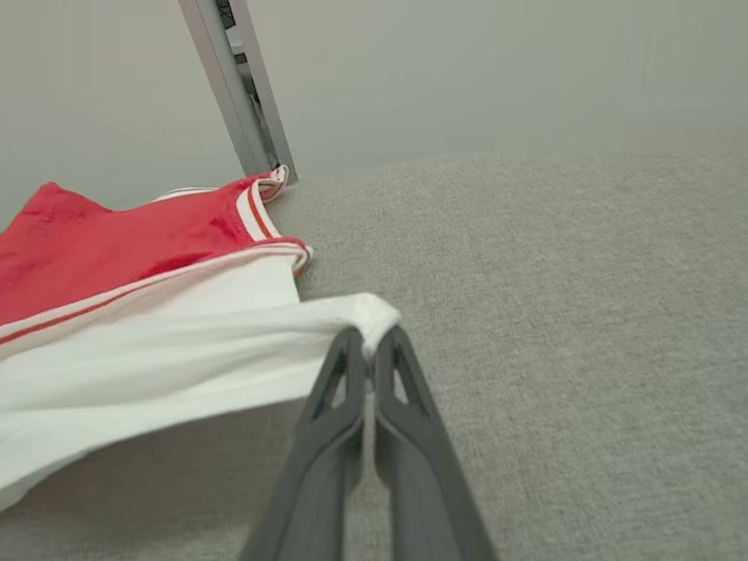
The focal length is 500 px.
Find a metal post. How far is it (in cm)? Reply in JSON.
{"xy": [217, 26], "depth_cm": 56.8}
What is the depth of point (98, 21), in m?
0.546
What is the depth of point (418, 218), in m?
0.286
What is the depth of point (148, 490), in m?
0.167
